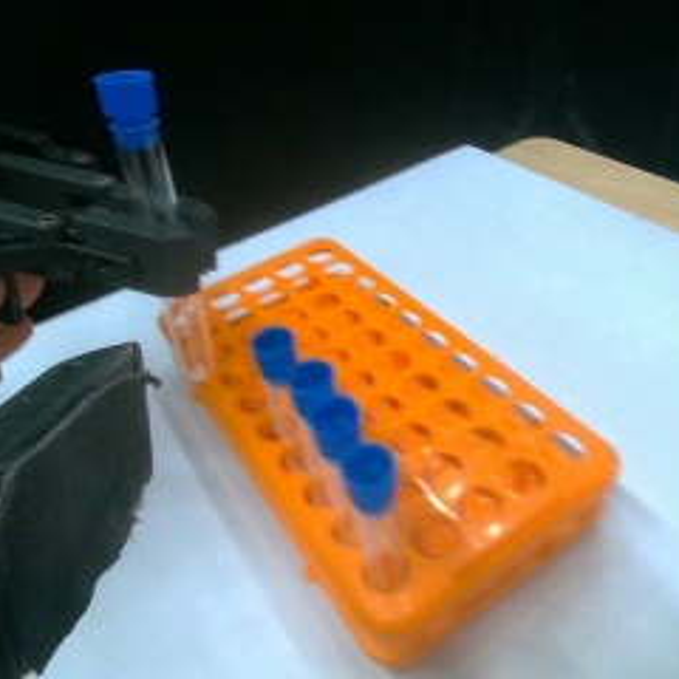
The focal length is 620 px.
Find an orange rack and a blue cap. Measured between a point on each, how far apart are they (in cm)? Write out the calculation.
Orange rack: pixel (507, 471), depth ≈ 25.2 cm
Blue cap: pixel (372, 465), depth ≈ 17.5 cm
Difference in the image plane ≈ 6.0 cm
Depth difference = 25.2 - 17.5 = 7.7 cm
Distance = √(difference in the image plane² + depth difference²) = √(6.0² + 7.7²) = 9.8 cm
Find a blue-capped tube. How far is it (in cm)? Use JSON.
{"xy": [128, 106], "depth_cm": 17.8}
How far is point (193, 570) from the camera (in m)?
0.287
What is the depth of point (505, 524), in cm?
23.0
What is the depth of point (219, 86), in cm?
104.3
